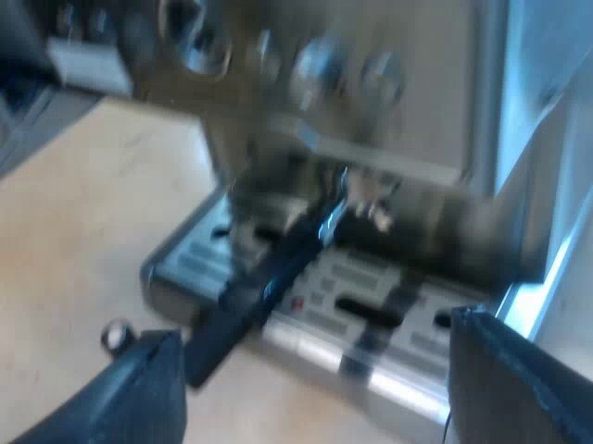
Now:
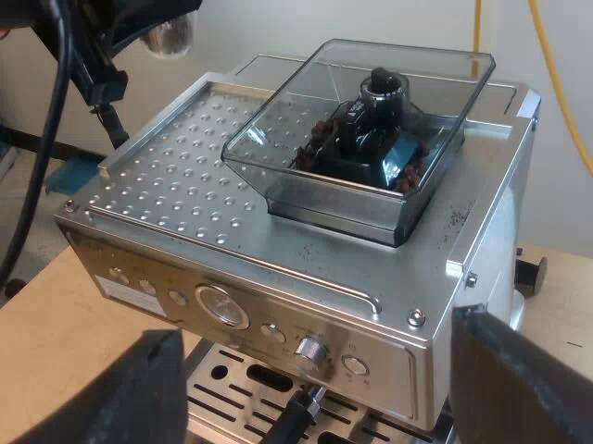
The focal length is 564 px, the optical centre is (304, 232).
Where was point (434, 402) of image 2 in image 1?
[502, 131]
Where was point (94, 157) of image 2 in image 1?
hidden
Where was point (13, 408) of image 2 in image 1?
out of view
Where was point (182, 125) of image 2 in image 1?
out of view
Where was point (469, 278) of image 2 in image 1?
out of view
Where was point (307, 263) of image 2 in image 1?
out of view
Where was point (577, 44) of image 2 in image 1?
out of view
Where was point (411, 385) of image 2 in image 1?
[469, 88]
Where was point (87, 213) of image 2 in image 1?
out of view
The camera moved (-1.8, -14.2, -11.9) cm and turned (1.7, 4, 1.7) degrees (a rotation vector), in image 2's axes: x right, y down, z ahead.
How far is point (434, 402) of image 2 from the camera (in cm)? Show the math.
Match in image 1: (502, 131)
Lens distortion: small
With the camera's turn undone = (502, 131) rotated by (-1.7, -4, -1.7) degrees = (455, 145)
Parallax in y = 145 - 402 = -257 px
Pixels from centre = 145 - 232 = -87 px
Depth = (focal length · move down - pixels from centre · move ahead) / parallax = (564 · (-14.2) - (-87) · (-11.9)) / (-257) = (-8008.8 - 1035.3) / (-257) = -9044.1 / (-257) = 35.2 cm
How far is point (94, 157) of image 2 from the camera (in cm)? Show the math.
Match in image 1: hidden, so can't triangulate
Depth by eye ≈ 241.1 cm
